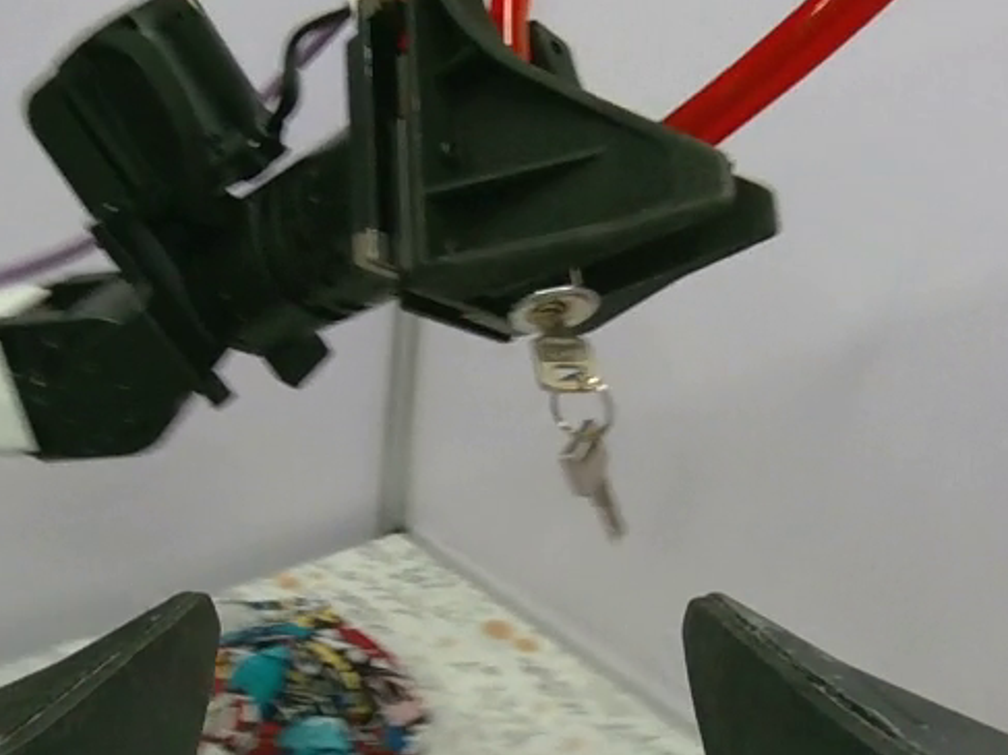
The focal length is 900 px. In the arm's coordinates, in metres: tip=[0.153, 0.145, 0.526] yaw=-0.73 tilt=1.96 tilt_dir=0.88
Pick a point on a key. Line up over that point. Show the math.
Key: at (566, 367)
Going straight down, the gripper lands: below the image
Offset right in the image: about 0.028 m
Offset up in the image: about 0.105 m
Image right, in the arm's axes = (cos(yaw), sin(yaw)) = (cos(-0.73), sin(-0.73)) = (0.745, -0.667)
Image up, in the arm's axes = (-sin(yaw), cos(yaw)) = (0.667, 0.745)
Move = offset right * image right + offset up * image up = 0.028 * (0.745, -0.667) + 0.105 * (0.667, 0.745) = (0.091, 0.060) m
Goal = tip + move = (0.153, 0.145) + (0.091, 0.060) = (0.244, 0.205) m
Distance to move = sqrt(0.091^2 + 0.060^2) = 0.109 m
Already lined up (within 0.02 m)? 0.109 >= 0.02, so no
